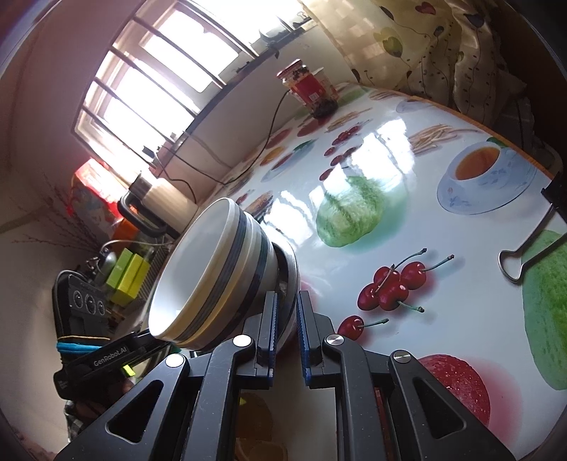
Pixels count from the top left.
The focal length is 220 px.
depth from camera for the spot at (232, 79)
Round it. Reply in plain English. The camera is separated from the spot at (232, 79) by 52 centimeters.
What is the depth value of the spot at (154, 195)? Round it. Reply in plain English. The spot at (154, 195) has a depth from the camera of 54 centimeters.
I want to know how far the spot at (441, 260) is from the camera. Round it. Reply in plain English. The image puts the spot at (441, 260) at a depth of 11 centimeters.
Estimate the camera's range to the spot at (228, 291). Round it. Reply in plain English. The distance from the camera to the spot at (228, 291) is 11 centimeters.
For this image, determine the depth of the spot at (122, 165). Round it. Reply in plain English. The spot at (122, 165) is at a depth of 74 centimeters.
